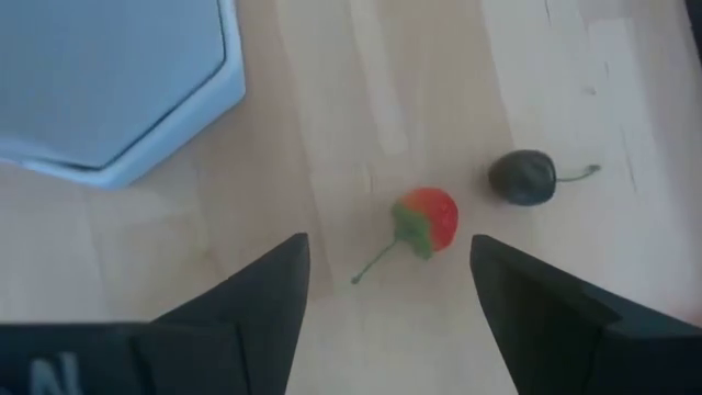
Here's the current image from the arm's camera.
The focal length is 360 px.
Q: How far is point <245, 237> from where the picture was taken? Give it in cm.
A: 14.5 centimeters
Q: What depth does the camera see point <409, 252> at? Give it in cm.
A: 14.6 centimeters
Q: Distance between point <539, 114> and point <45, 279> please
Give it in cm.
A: 21.3 centimeters
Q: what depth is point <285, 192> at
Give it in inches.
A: 5.8 inches
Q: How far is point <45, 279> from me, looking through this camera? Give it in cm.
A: 14.0 centimeters
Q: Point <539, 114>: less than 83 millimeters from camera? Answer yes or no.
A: no
